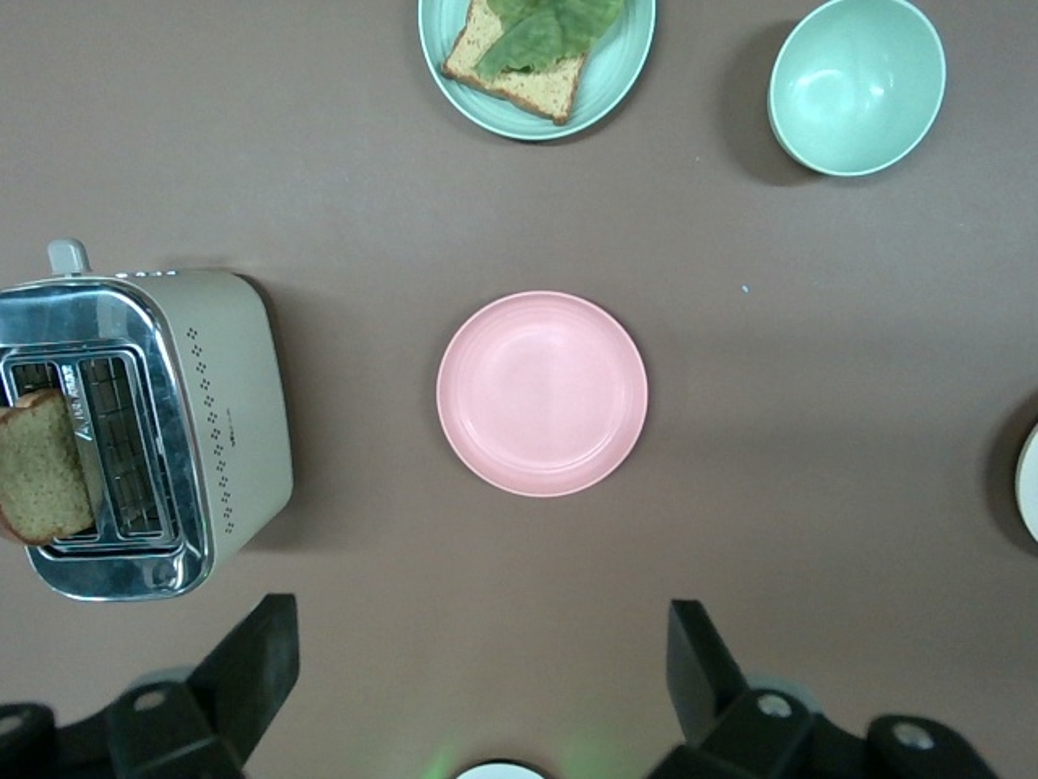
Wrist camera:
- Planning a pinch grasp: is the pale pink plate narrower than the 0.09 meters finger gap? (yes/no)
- no
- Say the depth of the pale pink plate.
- 0.612 meters
